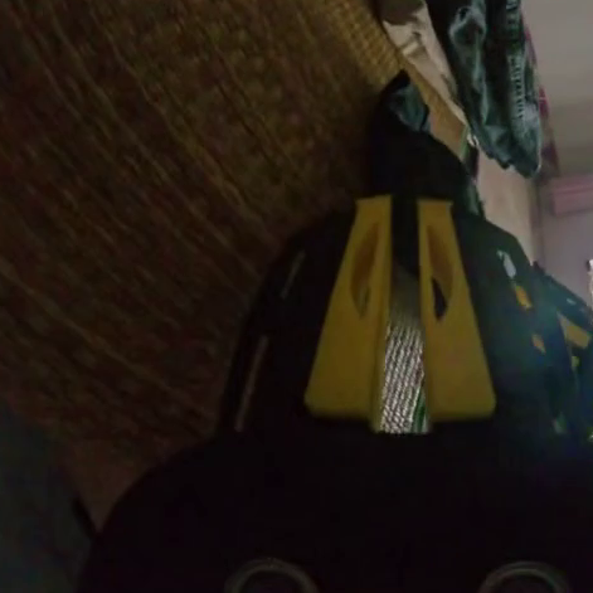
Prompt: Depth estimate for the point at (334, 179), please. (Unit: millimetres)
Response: 231 mm

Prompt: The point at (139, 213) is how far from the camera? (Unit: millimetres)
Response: 135 mm

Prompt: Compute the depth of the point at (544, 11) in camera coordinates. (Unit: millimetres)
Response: 1306 mm

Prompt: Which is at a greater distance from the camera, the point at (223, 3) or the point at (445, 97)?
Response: the point at (445, 97)

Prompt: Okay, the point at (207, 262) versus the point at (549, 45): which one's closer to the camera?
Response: the point at (207, 262)

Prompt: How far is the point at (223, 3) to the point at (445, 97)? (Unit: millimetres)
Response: 390 mm

